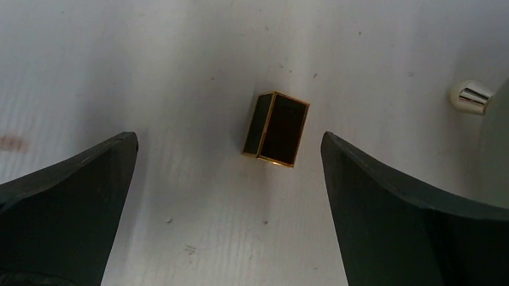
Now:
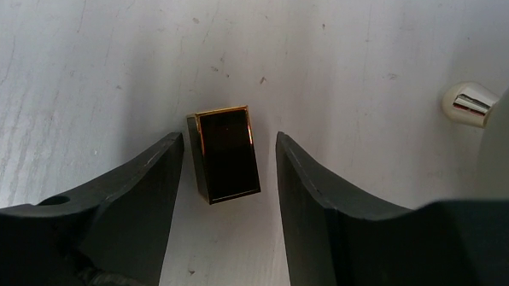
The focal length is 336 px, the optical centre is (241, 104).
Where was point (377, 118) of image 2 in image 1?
[400, 106]
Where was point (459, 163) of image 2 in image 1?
[462, 144]
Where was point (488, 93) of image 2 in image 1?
[486, 88]
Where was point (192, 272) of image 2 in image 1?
[265, 222]
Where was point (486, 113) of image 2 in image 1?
[485, 103]
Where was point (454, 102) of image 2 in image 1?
[460, 95]
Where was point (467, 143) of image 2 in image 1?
[468, 129]
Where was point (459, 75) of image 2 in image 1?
[462, 74]
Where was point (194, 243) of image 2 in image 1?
[267, 200]
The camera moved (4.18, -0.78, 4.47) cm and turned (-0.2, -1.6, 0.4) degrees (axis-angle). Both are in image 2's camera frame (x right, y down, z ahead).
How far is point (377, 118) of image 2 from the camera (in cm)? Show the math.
Match in image 1: (400, 106)
Lens distortion: small
Without the rotation = (400, 106) rotated by (0.2, 1.6, -0.4) degrees = (412, 104)
Parallax in x = 412 - 377 = 35 px
Pixels from centre = 412 - 241 = 171 px
Depth = (focal length · move right - pixels from centre · move ahead) / parallax = (336 · 4.18 - 171 · 4.47) / 35 = (1404.48 - 764.37) / 35 = 640.11 / 35 = 18.3 cm
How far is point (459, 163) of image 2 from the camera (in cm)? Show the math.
Match in image 1: (462, 144)
Lens distortion: small
Without the rotation = (462, 144) rotated by (0.2, 1.6, -0.4) degrees = (476, 142)
Parallax in y = 142 - 163 = -21 px
Pixels from centre = 142 - 104 = 38 px
Depth = (focal length · move down - pixels from centre · move ahead) / parallax = (336 · (-0.78) - 38 · 4.47) / (-21) = (-262.08 - 169.86) / (-21) = -431.94 / (-21) = 20.6 cm
